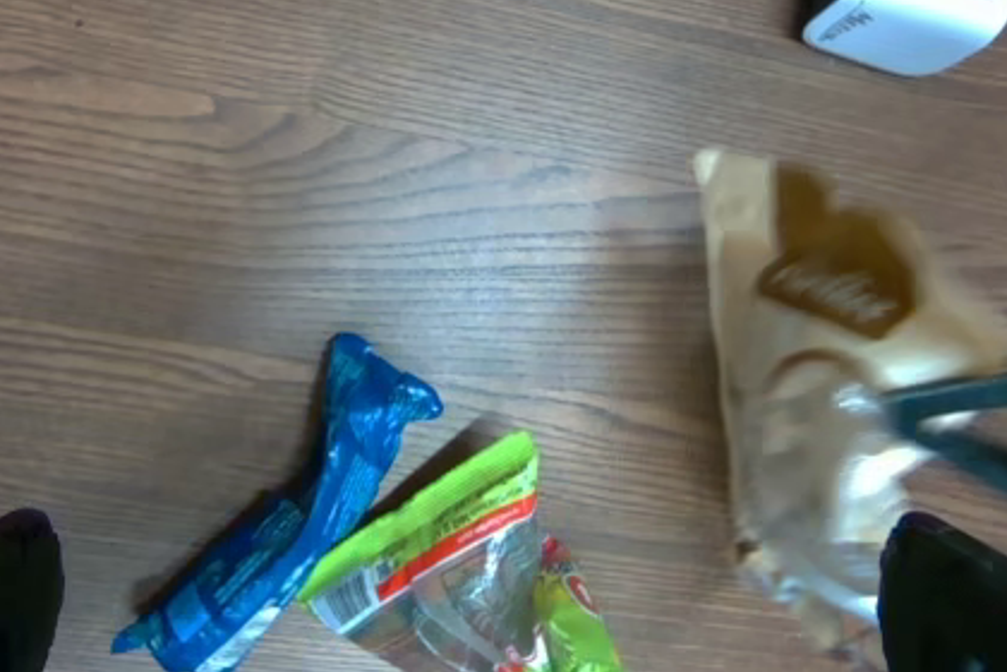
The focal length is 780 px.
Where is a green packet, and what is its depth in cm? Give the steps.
Position in the image: (447, 589)
Opposite edges: (371, 652), (576, 569)
Span in the image = sqrt((576 - 371)**2 + (652 - 569)**2) = 221 px
Real span ~ 10.6 cm
Depth = focal length * real span / span in the image = 780 * 10.6 / 221 = 37.4 cm
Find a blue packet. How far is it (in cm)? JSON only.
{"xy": [202, 627], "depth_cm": 34.3}
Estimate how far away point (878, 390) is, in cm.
28.7
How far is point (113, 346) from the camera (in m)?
0.38
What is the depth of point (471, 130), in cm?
41.1
